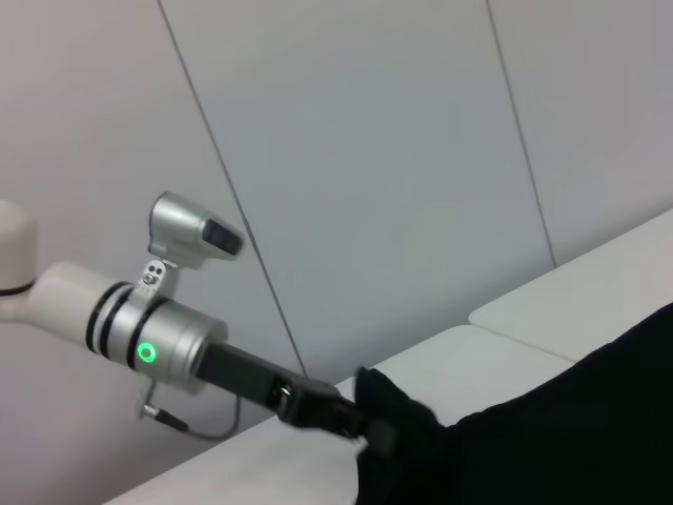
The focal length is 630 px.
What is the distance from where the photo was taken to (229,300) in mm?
784

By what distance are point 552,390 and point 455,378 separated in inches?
4.64

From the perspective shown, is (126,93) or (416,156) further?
(416,156)

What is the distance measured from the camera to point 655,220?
0.913 m

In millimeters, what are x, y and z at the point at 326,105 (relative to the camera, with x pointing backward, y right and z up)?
(-770, -20, 179)

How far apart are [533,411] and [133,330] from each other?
0.346 meters

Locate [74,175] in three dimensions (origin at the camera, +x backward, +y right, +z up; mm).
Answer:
(-702, -293, 86)

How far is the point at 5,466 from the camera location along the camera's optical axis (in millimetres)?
727

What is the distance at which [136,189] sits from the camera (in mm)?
725

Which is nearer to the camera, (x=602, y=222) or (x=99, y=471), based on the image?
(x=99, y=471)

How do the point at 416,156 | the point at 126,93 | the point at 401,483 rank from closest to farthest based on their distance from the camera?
the point at 401,483 → the point at 126,93 → the point at 416,156

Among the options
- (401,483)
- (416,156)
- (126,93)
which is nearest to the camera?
(401,483)

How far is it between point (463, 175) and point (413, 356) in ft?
0.817

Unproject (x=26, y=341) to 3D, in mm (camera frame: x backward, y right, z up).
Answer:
(-710, -349, -96)

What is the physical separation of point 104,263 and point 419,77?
0.438 m

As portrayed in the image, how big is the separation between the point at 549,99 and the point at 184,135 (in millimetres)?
478

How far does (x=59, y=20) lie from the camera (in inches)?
26.27

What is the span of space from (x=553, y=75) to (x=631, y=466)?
554 mm

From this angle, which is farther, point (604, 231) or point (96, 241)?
point (604, 231)

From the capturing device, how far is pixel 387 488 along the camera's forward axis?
46.9cm

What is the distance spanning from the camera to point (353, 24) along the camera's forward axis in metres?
0.760

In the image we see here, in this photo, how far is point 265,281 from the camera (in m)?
0.793

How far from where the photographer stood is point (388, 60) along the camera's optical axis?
781 mm
